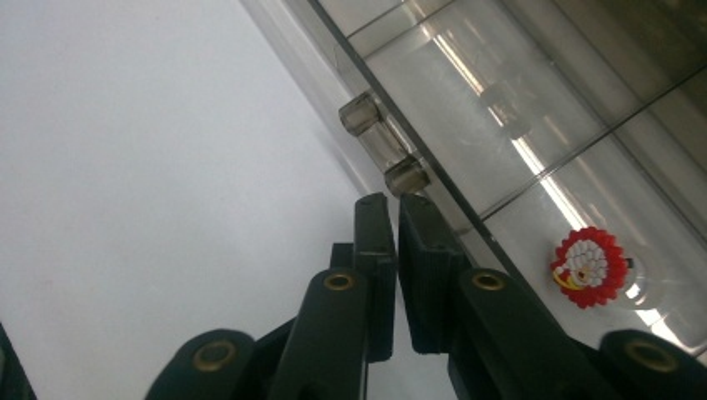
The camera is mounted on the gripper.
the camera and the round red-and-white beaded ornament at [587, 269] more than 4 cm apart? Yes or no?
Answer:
Yes
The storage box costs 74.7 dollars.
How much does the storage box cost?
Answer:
The storage box costs 74.7 dollars.
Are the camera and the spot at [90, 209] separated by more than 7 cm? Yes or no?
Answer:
Yes
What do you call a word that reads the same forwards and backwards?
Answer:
A word that reads the same in both directions is called a palindrome.
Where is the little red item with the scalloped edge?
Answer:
It is in or on the clear plastic container, towards the right side of the picture.
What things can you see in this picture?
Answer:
Dark gripper jaws, a clear plastic container, a small red-and-white item, a white surface
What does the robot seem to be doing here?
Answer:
It seems to be reaching its gripper towards the handle of a clear plastic drawer or box.
